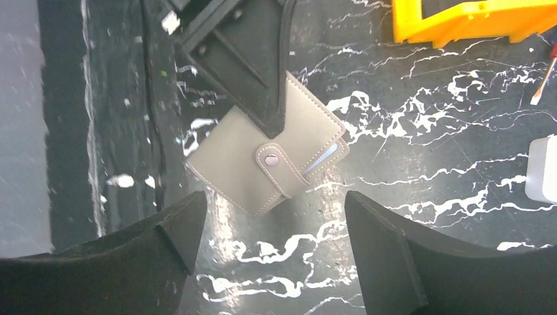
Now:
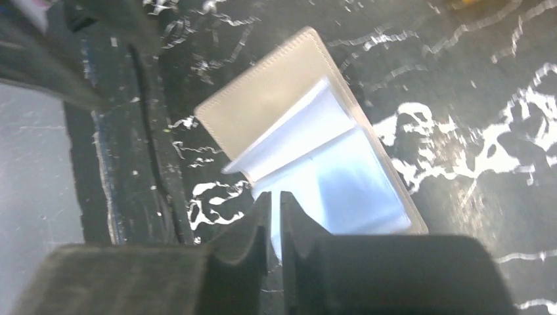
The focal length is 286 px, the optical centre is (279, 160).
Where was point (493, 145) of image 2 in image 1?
[396, 122]
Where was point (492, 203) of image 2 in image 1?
[391, 152]
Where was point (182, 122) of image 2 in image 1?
[190, 68]
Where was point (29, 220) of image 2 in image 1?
out of view
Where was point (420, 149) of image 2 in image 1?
[360, 118]
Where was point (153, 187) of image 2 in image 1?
[146, 117]
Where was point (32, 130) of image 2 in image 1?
out of view
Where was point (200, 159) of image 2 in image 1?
[202, 100]
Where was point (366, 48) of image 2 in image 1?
[338, 53]
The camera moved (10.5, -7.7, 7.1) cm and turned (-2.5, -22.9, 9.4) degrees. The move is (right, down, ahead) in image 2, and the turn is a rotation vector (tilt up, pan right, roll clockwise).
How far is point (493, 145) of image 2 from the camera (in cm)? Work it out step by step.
In image 1: (396, 122)
Lens distortion: small
Without the rotation = (396, 122) rotated by (2.5, 22.9, -9.4) degrees = (555, 59)
Disparity in y = 59 − 145 = -86 px
Pixels from centre = 59 − 160 = -101 px
Depth = (focal length × move down − pixels from centre × move ahead) ÷ disparity = (286 × (-7.7) − (-101) × 7.1) ÷ (-86) = (-2202.2 − (-717.1)) ÷ (-86) = -1485.1 ÷ (-86) = 17.3 cm
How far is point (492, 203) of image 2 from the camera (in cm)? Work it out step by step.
In image 1: (391, 152)
Lens distortion: small
Without the rotation = (391, 152) rotated by (2.5, 22.9, -9.4) degrees = (553, 100)
Disparity in y = 100 − 203 = -103 px
Pixels from centre = 100 − 160 = -60 px
Depth = (focal length × move down − pixels from centre × move ahead) ÷ disparity = (286 × (-7.7) − (-60) × 7.1) ÷ (-103) = (-2202.2 − (-426)) ÷ (-103) = -1776.2 ÷ (-103) = 17.2 cm
